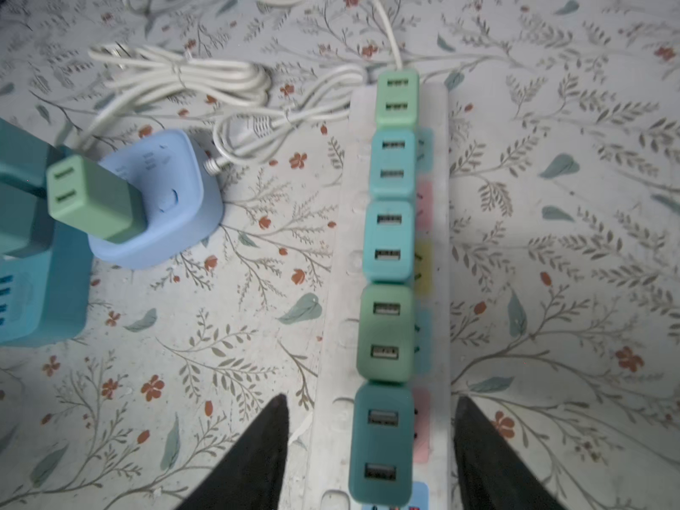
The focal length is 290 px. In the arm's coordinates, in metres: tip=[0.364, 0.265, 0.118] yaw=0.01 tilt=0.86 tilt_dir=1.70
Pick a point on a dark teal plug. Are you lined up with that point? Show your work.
Dark teal plug: at (381, 441)
Where the gripper would land if lowered straight down: (377, 402)
Error right in the image ~ 0.002 m
Error up in the image ~ -0.013 m
Image right, in the arm's axes = (cos(yaw), sin(yaw)) = (cos(0.01), sin(0.01)) = (1.000, 0.010)
Image up, in the arm's axes = (-sin(yaw), cos(yaw)) = (-0.010, 1.000)
Move = error right * image right + error up * image up = 0.002 * (1.000, 0.010) + (-0.013) * (-0.010, 1.000) = (0.002, -0.013) m
Target = tip + move = (0.364, 0.265) + (0.002, -0.013) = (0.366, 0.252) m
Distance to move = sqrt(0.002**2 + (-0.013)**2) = 0.013 m
Lined up (within 0.02 m)? 0.013 < 0.02, so yes
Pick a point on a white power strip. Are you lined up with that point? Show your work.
White power strip: at (332, 441)
Where the gripper would land if lowered straight down: (377, 402)
Error right in the image ~ -0.030 m
Error up in the image ~ -0.023 m
Image right, in the arm's axes = (cos(yaw), sin(yaw)) = (cos(0.01), sin(0.01)) = (1.000, 0.010)
Image up, in the arm's axes = (-sin(yaw), cos(yaw)) = (-0.010, 1.000)
Move = error right * image right + error up * image up = -0.030 * (1.000, 0.010) + (-0.023) * (-0.010, 1.000) = (-0.030, -0.023) m
Target = tip + move = (0.364, 0.265) + (-0.030, -0.023) = (0.334, 0.242) m
Distance to move = sqrt((-0.030)**2 + (-0.023)**2) = 0.038 m
Lined up (within 0.02 m)? 0.038 >= 0.02, so no
